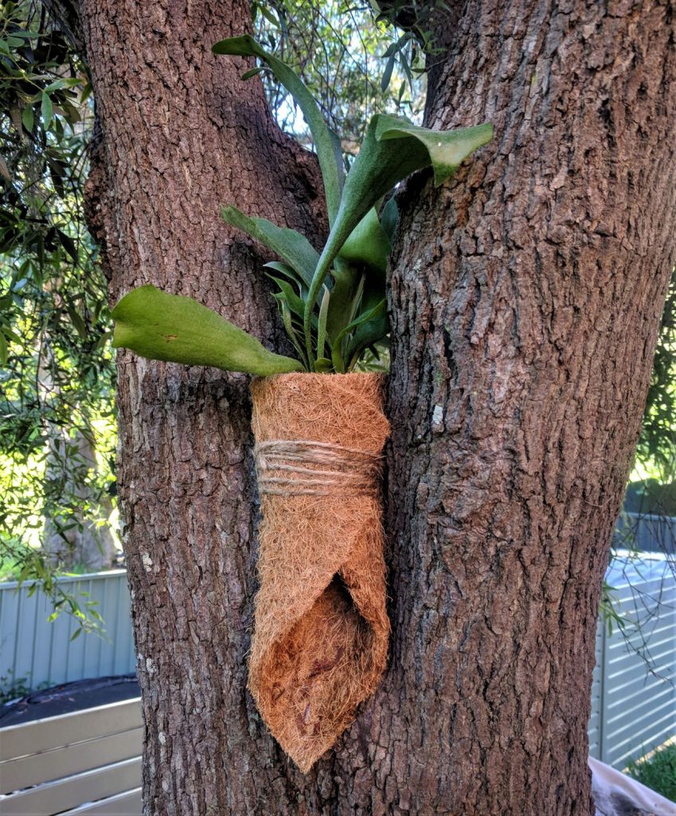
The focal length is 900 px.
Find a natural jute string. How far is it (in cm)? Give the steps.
Position in the image: (315, 468)
Edge pixels: (257, 464), (377, 473)
Apparent span = √((377 − 257)² + (473 − 464)²) = 120 px
Physical span ≈ 12.9 cm
Depth = focal length × physical span ÷ apparent span = 900 × 12.9 ÷ 120 = 96.8 cm
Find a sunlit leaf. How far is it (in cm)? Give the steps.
Position in the image: (189, 335)
Edge pixels: (112, 310), (300, 369)
Apparent span = √((300 − 112)² + (369 − 310)²) = 197 px
Physical span ≈ 19.6 cm
Depth = focal length × physical span ÷ apparent span = 900 × 19.6 ÷ 197 = 89.5 cm
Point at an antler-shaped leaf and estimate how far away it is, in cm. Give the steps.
Position in the image: (385, 171)
Edge pixels: (304, 330), (483, 124)
Apparent span = √((483 − 304)² + (330 − 124)²) = 273 px
Physical span ≈ 27.6 cm
Depth = focal length × physical span ÷ apparent span = 900 × 27.6 ÷ 273 = 91.0 cm
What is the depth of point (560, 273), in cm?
88.3
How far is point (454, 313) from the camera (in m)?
0.91
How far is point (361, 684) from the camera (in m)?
0.94
